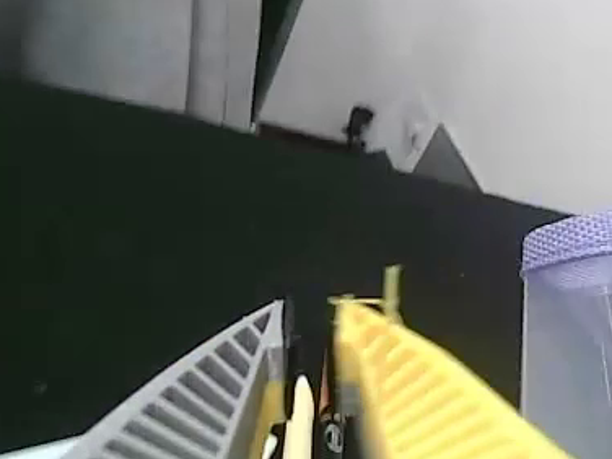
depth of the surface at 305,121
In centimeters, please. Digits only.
180.5
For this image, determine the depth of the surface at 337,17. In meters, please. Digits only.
1.686
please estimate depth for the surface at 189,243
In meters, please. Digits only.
0.379
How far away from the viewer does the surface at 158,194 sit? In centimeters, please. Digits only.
40.1
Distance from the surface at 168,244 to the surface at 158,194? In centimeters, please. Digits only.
4.1
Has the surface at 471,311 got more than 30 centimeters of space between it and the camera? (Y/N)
Y
